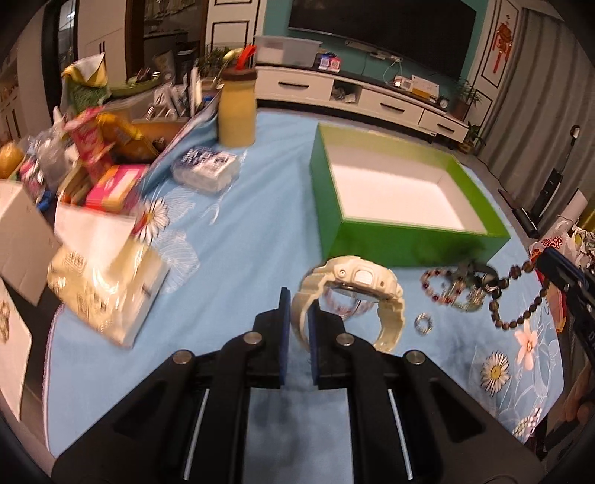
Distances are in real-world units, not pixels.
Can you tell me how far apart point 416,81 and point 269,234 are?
226.4 cm

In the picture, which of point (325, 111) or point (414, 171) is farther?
point (325, 111)

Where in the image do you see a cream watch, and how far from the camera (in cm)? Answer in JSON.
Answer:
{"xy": [357, 277], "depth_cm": 10.3}

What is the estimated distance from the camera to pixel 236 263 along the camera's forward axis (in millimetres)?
224

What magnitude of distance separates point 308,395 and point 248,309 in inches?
3.66

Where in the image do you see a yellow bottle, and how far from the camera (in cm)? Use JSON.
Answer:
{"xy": [237, 115], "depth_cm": 33.0}

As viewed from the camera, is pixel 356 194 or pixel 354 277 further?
pixel 356 194

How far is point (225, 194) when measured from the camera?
28.5 centimetres

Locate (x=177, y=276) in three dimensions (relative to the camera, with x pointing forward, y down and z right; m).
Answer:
(0.203, 0.040, -0.120)

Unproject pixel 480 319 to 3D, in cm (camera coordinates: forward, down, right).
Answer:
(21.4, 10.9, 24.1)

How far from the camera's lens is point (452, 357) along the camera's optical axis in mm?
181

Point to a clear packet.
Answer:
(206,169)

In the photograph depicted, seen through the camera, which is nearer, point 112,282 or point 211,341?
point 112,282

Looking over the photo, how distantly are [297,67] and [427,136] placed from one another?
1.34 m

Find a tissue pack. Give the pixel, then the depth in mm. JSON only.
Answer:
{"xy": [108, 294], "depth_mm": 128}

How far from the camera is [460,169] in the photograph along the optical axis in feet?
1.06

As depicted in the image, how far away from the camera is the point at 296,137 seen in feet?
1.37

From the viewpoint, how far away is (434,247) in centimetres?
22.1

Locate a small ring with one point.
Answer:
(424,323)

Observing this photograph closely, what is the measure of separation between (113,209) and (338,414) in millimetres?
287

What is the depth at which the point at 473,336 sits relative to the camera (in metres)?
0.20

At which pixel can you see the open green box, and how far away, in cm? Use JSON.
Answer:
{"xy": [372, 238], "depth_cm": 20.4}

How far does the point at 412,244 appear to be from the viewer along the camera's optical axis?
0.21 m
